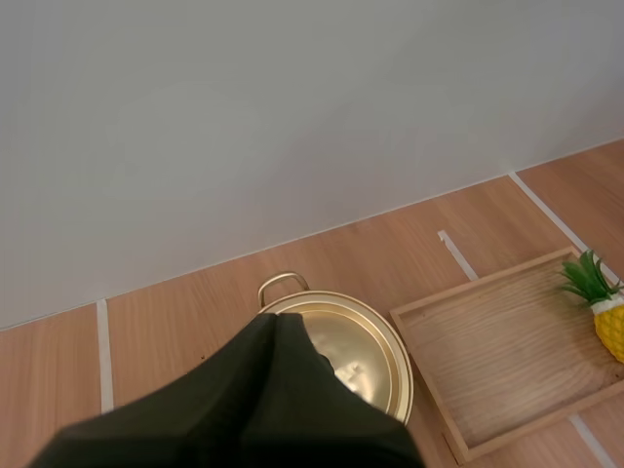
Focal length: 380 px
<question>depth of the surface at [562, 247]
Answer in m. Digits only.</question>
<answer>0.510</answer>
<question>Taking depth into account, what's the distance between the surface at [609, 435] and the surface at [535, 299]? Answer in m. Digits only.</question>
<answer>0.147</answer>
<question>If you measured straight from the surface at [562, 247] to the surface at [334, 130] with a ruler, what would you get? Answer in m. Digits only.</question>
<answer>0.359</answer>
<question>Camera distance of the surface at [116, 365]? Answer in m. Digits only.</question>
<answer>0.424</answer>
